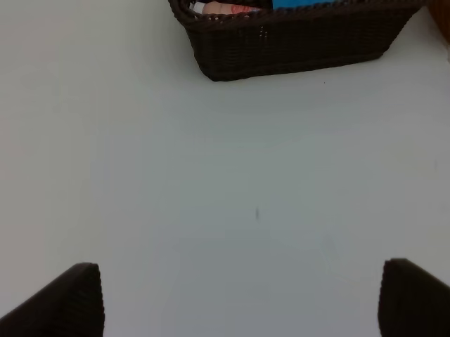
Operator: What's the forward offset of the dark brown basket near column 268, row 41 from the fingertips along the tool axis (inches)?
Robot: 10.6 in
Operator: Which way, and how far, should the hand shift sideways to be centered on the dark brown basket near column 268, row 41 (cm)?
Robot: right 3.1 cm
